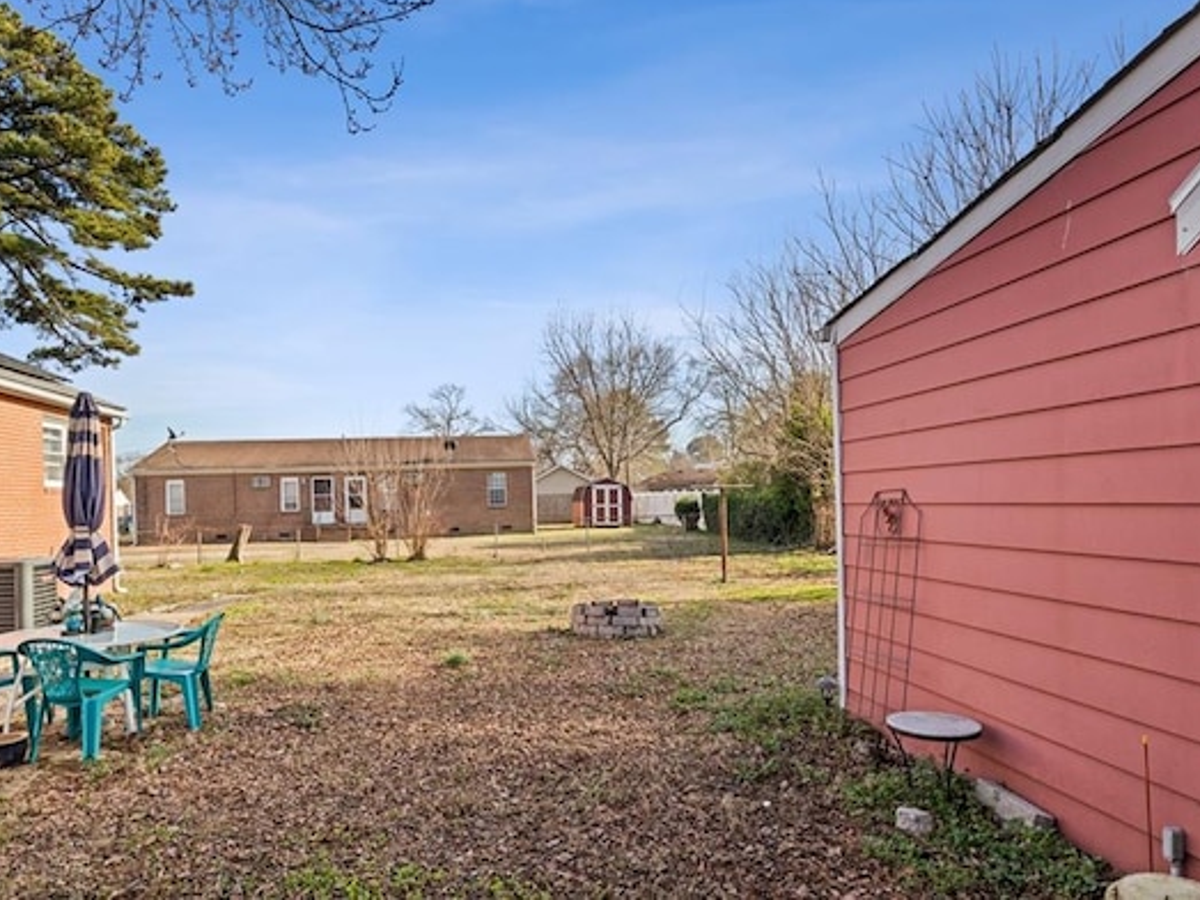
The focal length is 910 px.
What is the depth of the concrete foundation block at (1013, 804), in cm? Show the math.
Edges: (971, 781), (1054, 829)
Actual span ≈ 43.4 cm
Apparent span = √((1054 − 971)² + (829 − 781)²) = 96 px
Distance from the camera = focal length × actual span / apparent span = 910 × 43.4 / 96 = 411.4 cm
